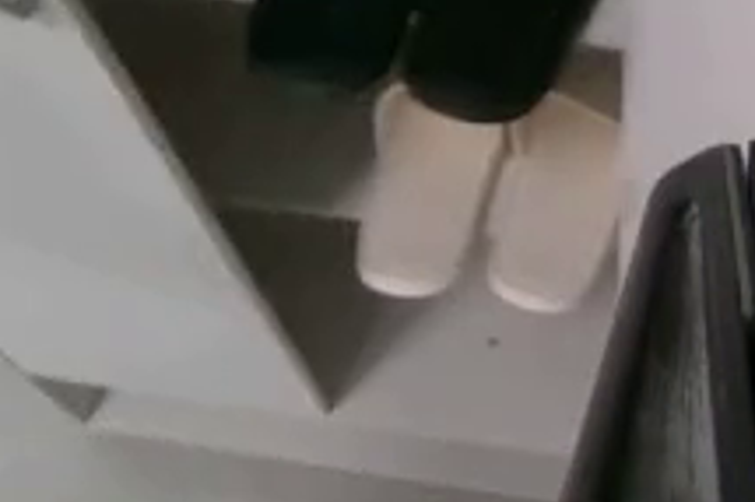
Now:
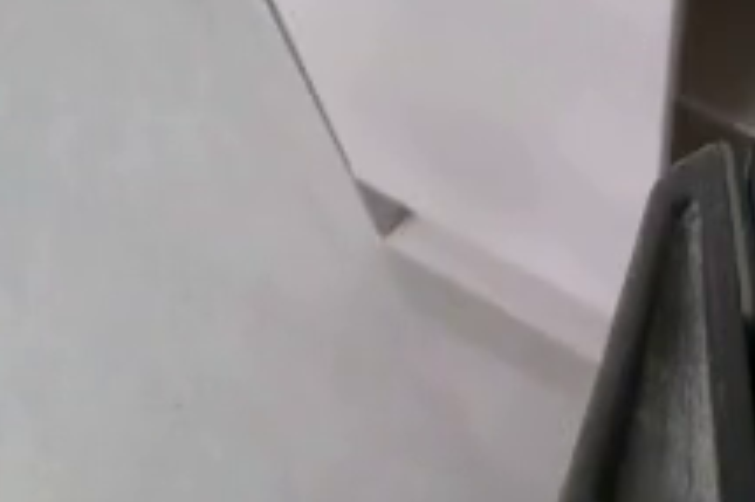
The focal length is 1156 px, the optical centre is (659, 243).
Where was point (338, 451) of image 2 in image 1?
out of view
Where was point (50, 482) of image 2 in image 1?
out of view
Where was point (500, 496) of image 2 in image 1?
out of view
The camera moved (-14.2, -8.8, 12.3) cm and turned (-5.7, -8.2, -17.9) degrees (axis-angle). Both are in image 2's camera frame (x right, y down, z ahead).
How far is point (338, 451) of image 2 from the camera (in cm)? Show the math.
Match in image 1: out of view, so can't triangulate
Estimated depth ≈ 101.4 cm
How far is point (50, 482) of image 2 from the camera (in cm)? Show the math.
Match in image 1: out of view, so can't triangulate
Estimated depth ≈ 102.0 cm
